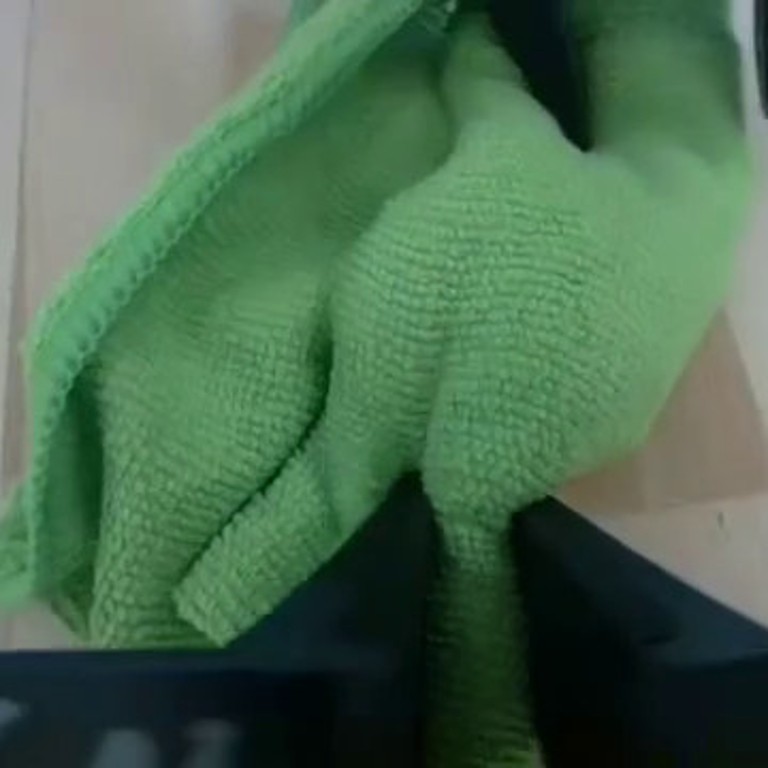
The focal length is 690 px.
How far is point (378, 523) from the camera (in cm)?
8.7
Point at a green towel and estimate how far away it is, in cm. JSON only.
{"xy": [400, 291], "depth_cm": 10.4}
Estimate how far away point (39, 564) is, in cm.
11.4
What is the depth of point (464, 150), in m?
0.114
